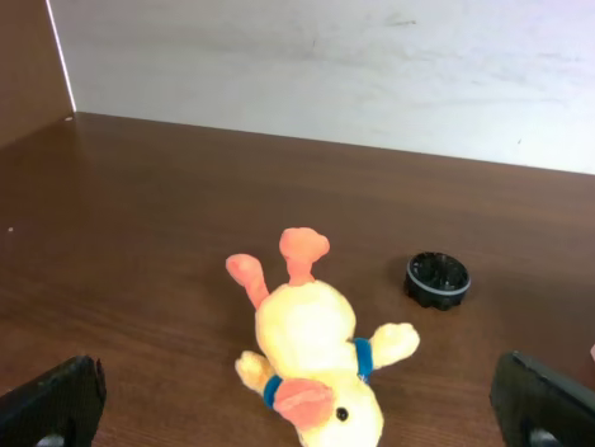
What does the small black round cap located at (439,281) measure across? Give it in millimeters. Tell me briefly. Approximately 51 mm.
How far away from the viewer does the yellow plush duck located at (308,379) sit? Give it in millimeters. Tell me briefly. The camera is 237 mm from the yellow plush duck located at (308,379).
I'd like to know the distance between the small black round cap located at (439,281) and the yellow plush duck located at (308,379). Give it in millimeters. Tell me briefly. About 167 mm, straight-line.
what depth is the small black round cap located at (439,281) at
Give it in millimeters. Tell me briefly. Roughly 352 mm from the viewpoint.
